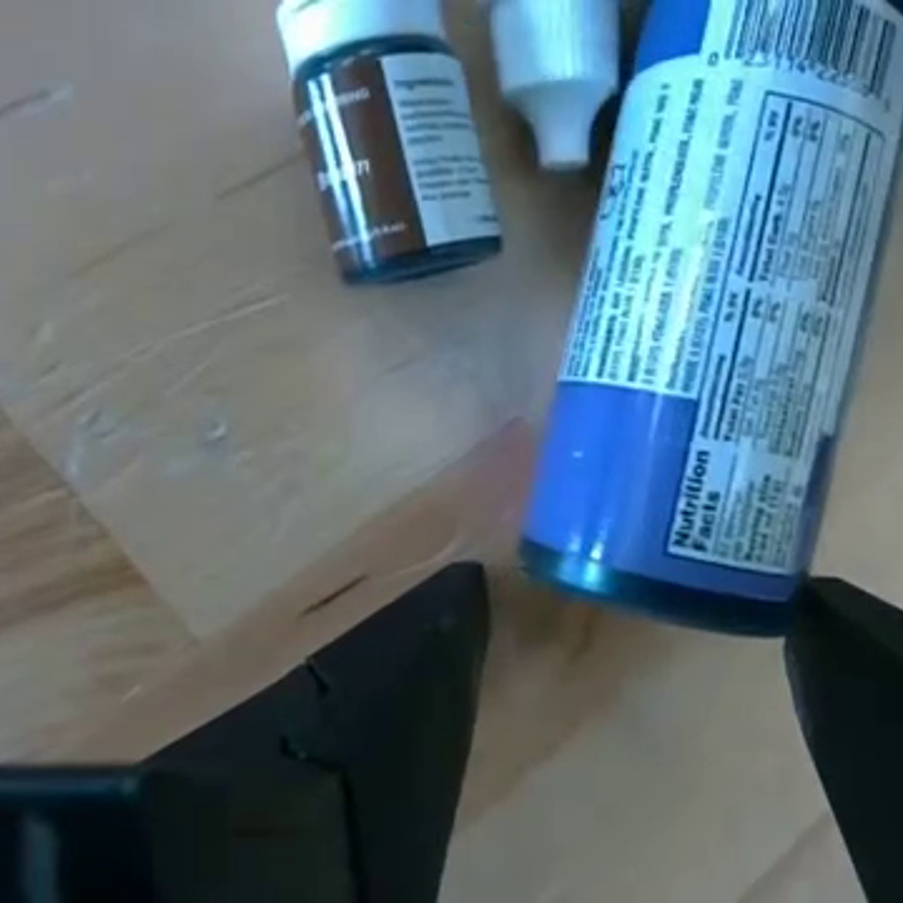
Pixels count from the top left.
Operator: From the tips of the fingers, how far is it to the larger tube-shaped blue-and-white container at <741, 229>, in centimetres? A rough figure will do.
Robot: approx 5 cm
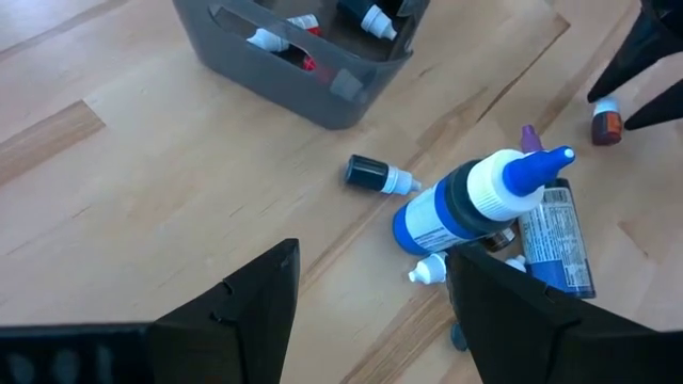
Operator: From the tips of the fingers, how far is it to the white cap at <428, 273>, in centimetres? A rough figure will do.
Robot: approx 11 cm
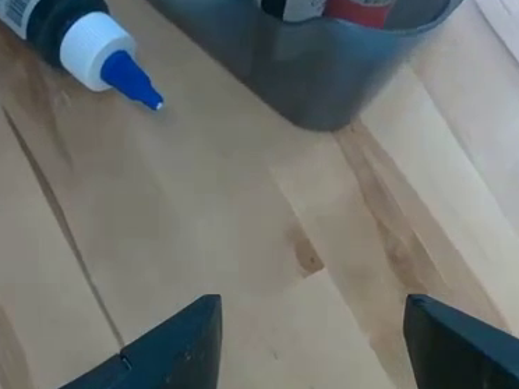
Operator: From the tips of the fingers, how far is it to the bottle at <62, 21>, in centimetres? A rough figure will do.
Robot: approx 15 cm
